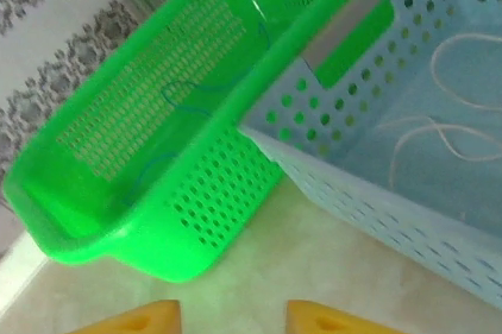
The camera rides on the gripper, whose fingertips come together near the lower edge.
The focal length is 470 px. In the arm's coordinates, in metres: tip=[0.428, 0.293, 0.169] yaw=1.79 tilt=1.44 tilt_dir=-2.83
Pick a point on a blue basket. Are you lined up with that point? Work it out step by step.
Blue basket: pixel (375, 143)
Where the gripper would land if it went straight down: below the picture
Error right in the picture ≈ 0.029 m
Error up in the picture ≈ 0.210 m
Picture right, in the arm's axes = (cos(yaw), sin(yaw)) = (cos(1.79), sin(1.79)) = (-0.217, 0.976)
Picture up, in the arm's axes = (-sin(yaw), cos(yaw)) = (-0.976, -0.217)
Move = error right × picture right + error up × picture up = 0.029 × (-0.217, 0.976) + 0.210 × (-0.976, -0.217) = (-0.211, -0.017) m
New position = tip + move = (0.428, 0.293) + (-0.211, -0.017) = (0.217, 0.276) m
Length of the move = √((-0.211)² + (-0.017)²) = 0.212 m
Lined up (within 0.02 m)? 0.212 ≥ 0.02, so no
